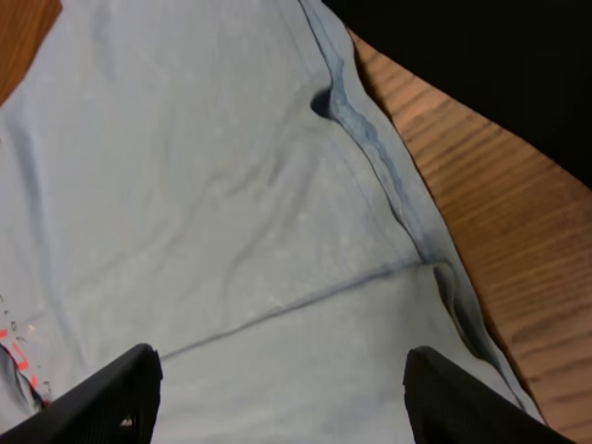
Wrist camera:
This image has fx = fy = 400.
Estimate the sideways and vertical offset of the black garment at (560, 67) from the gripper's line of sight. Answer in cm. No need to be exact. Answer in a sentence.

Adjust 9 cm right and 6 cm up.

By how much should the gripper move forward to bring its tips level with the black garment at (560, 67) (cm)? No need to be exact. Tell me briefly.

7 cm.

